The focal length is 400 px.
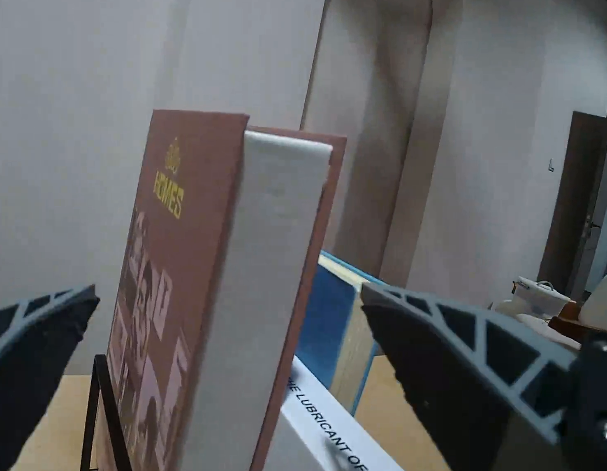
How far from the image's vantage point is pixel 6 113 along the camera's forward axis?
41.00 inches

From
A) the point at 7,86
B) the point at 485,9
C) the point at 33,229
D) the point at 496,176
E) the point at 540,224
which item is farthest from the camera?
the point at 540,224

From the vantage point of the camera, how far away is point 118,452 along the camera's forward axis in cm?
19.0

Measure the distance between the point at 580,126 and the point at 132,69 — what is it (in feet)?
11.245

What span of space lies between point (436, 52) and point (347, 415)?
6.835ft

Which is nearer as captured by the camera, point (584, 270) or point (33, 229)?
point (33, 229)

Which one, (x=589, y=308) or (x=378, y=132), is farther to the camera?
(x=589, y=308)

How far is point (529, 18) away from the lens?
6.948 ft

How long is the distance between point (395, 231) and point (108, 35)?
62.11 inches

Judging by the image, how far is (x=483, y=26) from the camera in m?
1.894

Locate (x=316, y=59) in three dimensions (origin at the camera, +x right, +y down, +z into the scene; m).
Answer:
(0.071, -0.733, 1.626)

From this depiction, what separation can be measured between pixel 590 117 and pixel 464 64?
209.9cm

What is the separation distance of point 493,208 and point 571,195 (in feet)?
4.951

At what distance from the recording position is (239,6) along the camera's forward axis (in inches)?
46.78

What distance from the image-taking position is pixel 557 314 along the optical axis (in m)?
2.409

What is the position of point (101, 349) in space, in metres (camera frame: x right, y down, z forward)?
(-0.732, 0.439, 1.413)

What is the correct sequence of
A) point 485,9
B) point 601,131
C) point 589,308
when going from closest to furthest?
point 485,9 < point 589,308 < point 601,131

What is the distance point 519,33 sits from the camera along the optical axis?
208.6 centimetres

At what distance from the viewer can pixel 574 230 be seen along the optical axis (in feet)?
11.053

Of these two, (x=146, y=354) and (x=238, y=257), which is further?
(x=146, y=354)

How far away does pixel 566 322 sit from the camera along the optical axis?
79.42 inches

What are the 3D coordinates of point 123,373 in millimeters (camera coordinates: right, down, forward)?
(-107, 86, 235)

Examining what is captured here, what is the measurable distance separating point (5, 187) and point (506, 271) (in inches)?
120.26
